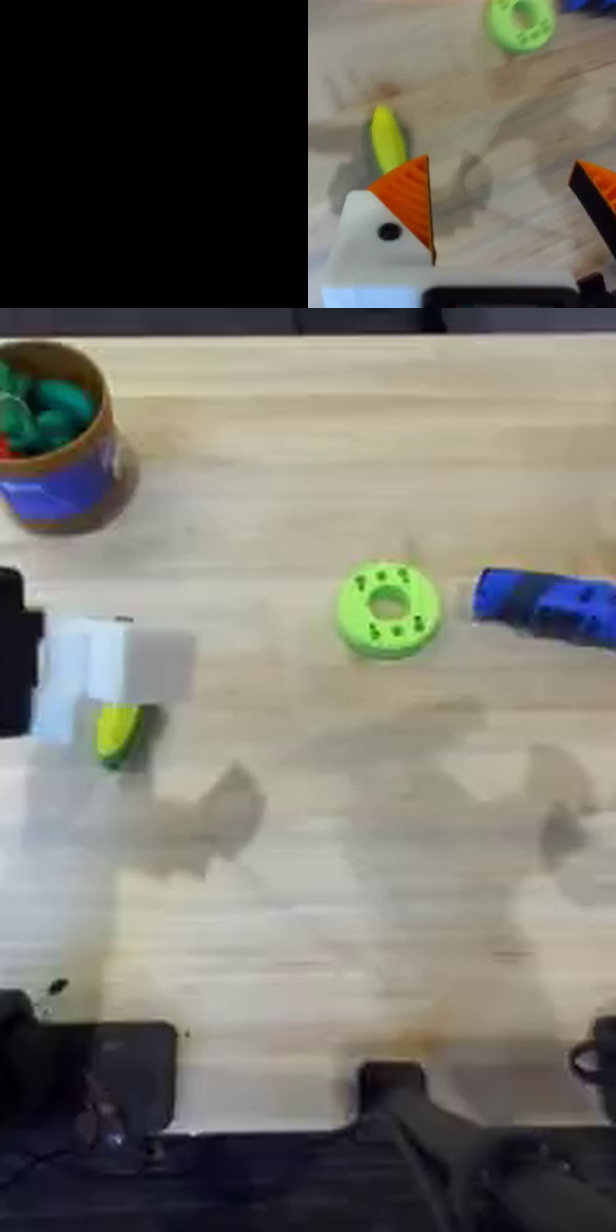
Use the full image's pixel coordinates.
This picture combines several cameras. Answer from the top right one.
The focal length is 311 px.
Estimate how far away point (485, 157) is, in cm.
39.3
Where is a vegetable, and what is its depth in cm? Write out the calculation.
Position in the image: (386, 141)
Edge pixels: (372, 142), (402, 133)
Size in pixels = sqrt((402 - 372)**2 + (142 - 133)**2) = 31 px
True size ~ 3.4 cm
Distance = focal length * true size / size in pixels = 311 * 3.4 / 31 = 34.1 cm
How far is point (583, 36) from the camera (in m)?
0.445
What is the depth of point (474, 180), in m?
0.388
